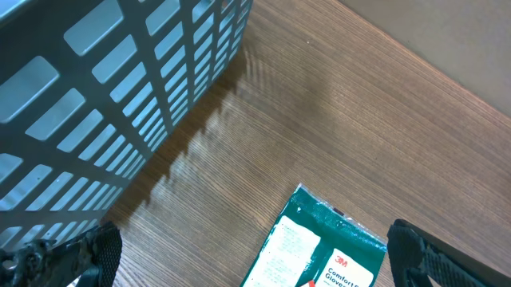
Up or down relative to the camera picture to get the arm pointing at the grey basket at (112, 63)?
Answer: up
Please estimate how far the grey basket lies ahead of the gripper tips along its pointing axis. A rough figure will do. Write numbers in words.
Answer: six centimetres
What's the left-right separation from the fingertips to the grey basket? A rough figure will do. Write numbers in words.
Answer: left by seven centimetres
